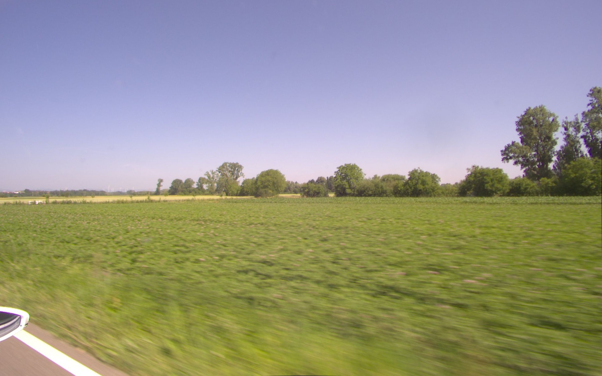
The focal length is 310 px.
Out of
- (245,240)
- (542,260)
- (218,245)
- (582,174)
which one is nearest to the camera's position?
(542,260)

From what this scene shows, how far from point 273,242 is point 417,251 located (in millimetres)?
4987

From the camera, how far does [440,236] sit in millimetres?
13063

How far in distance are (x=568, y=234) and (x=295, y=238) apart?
13509 millimetres

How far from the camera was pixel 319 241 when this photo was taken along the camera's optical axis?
11.0 metres

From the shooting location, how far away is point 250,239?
11007mm

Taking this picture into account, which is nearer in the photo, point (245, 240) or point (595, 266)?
point (595, 266)

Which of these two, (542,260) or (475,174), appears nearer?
(542,260)

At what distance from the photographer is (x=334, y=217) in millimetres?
24913

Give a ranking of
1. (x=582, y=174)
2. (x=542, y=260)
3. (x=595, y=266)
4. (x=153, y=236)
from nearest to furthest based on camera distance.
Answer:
(x=595, y=266)
(x=542, y=260)
(x=153, y=236)
(x=582, y=174)

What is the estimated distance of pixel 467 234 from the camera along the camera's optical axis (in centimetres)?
1426

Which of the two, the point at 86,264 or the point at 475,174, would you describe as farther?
the point at 475,174

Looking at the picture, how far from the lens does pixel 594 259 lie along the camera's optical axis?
8.40 m

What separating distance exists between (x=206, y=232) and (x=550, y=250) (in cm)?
1284

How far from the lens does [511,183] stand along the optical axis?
76.3 metres

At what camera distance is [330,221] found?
21.9 metres

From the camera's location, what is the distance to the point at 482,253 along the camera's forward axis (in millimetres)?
8453

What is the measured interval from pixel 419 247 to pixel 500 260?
2171 mm

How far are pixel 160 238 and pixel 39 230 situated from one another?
23.4 feet

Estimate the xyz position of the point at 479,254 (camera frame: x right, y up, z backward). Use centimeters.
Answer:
(495, -163, -856)

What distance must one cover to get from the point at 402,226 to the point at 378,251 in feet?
35.5

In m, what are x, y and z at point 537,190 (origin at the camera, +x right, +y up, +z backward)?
(55.44, 0.75, -72.20)

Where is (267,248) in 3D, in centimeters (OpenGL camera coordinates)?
(-103, -160, -942)
